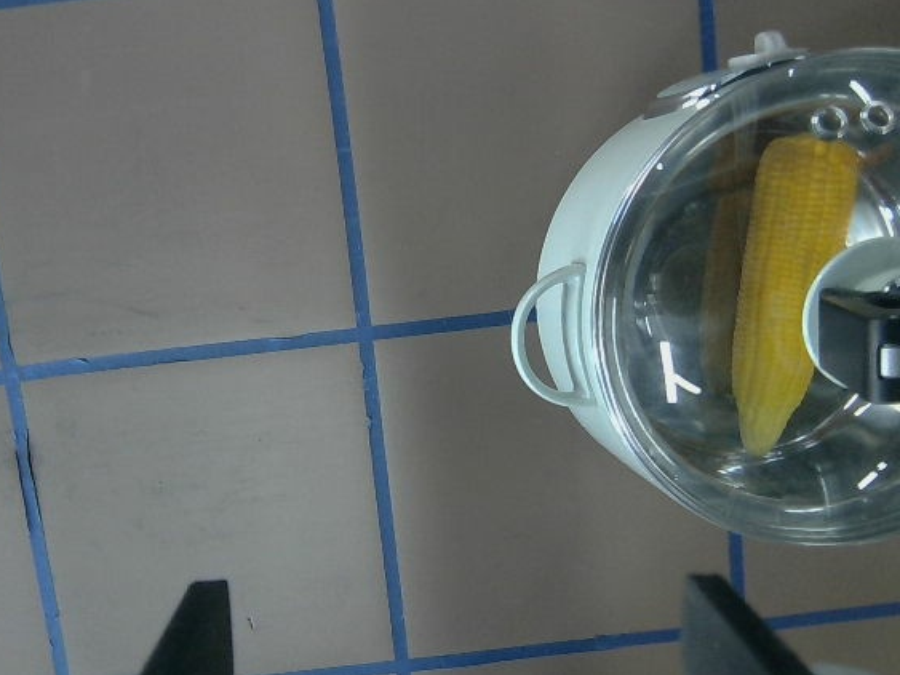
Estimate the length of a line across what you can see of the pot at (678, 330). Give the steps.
Physical span ≈ 22.4 cm
Edge pixels: (705, 74), (705, 517)
Apparent span = 517 − 74 = 443 px
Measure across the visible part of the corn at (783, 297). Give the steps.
Physical span ≈ 17.8 cm
Edge pixels: (752, 453), (815, 138)
Apparent span = √((815 − 752)² + (453 − 138)²) = 321 px
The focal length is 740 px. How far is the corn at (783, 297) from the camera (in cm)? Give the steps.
Distance = focal length × physical span ÷ apparent span = 740 × 17.8 ÷ 321 = 41.0 cm
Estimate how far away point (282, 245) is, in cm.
48.7
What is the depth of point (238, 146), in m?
0.478
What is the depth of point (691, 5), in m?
0.469
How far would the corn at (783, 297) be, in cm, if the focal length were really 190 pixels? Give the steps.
Distance = focal length × physical span ÷ apparent span = 190 × 17.8 ÷ 321 = 10.5 cm
